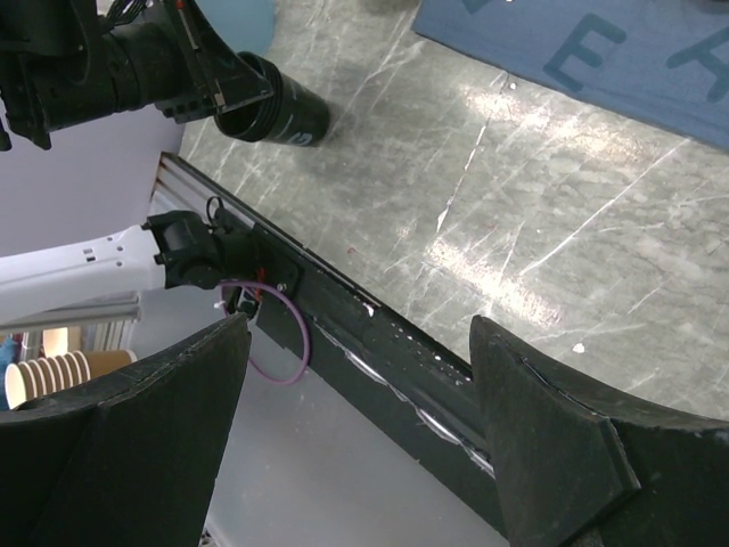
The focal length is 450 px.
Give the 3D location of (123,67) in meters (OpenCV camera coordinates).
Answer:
(-0.179, -0.146, 0.318)

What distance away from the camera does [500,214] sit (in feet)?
1.39

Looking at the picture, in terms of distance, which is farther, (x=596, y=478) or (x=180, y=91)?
(x=180, y=91)

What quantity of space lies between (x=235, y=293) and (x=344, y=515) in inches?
12.98

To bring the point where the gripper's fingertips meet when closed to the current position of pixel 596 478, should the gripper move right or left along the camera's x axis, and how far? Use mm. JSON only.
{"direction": "right", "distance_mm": 38}

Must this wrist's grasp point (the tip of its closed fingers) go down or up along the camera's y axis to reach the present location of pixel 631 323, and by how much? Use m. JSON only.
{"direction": "down", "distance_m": 0.024}

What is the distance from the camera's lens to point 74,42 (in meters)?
0.27

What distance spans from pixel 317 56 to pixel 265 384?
17.41 inches

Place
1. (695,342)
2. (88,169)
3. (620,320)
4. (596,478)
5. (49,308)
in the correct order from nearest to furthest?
(596,478)
(695,342)
(620,320)
(49,308)
(88,169)

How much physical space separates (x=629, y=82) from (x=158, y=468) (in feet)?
1.34

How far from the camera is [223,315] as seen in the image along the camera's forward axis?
0.68 m

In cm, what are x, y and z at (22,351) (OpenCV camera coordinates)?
(-82.2, 18.9, 103.8)

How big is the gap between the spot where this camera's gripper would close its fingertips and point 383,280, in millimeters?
360

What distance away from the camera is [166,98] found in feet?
1.19

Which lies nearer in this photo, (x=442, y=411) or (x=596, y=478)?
(x=596, y=478)

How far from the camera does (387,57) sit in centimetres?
49.5

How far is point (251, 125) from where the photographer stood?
18.34 inches

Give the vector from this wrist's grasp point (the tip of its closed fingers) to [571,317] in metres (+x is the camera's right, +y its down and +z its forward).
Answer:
(0.178, 0.022, 0.240)

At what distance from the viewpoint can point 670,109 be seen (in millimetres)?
339

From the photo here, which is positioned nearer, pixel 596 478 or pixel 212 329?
pixel 596 478

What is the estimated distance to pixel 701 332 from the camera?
1.097 feet

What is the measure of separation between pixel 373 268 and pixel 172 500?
42.7 centimetres

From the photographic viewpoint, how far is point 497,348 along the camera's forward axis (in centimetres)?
11.5

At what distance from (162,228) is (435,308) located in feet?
1.06

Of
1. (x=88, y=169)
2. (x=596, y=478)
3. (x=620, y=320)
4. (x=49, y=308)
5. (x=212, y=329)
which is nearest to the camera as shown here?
(x=596, y=478)

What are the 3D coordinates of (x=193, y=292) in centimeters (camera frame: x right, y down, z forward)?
(-29.5, 3.5, 73.2)

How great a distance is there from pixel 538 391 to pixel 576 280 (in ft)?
1.09
